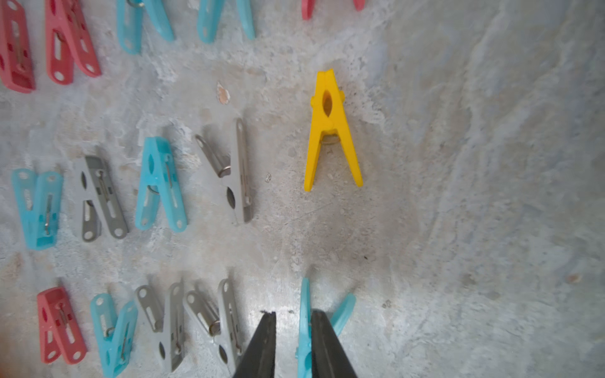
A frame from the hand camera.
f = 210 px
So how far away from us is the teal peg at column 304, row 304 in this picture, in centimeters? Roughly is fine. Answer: The teal peg at column 304, row 304 sits about 13 centimeters away.
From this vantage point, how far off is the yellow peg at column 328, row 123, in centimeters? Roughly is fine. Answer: Roughly 11 centimeters from the viewpoint.
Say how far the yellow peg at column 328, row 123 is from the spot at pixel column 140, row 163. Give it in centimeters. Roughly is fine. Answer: roughly 13 centimeters
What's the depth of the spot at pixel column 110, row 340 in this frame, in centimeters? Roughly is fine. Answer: Approximately 15 centimeters.
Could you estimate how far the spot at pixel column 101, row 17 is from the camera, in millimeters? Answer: Around 140 millimeters.
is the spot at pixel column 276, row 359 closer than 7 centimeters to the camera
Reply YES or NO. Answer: NO
